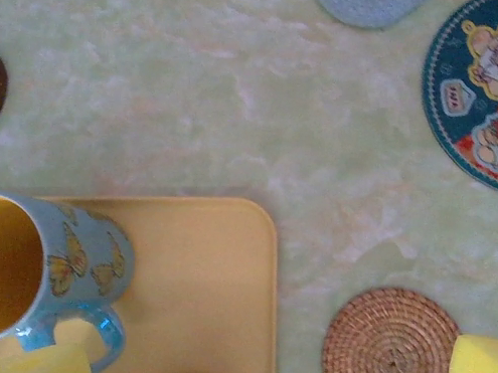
From the camera's view, is it false that the cup is to the right of the gripper? -> yes
Suppose a check flags an error unless the cup sits left of the gripper from the camera's view. Would the check pass? -> yes
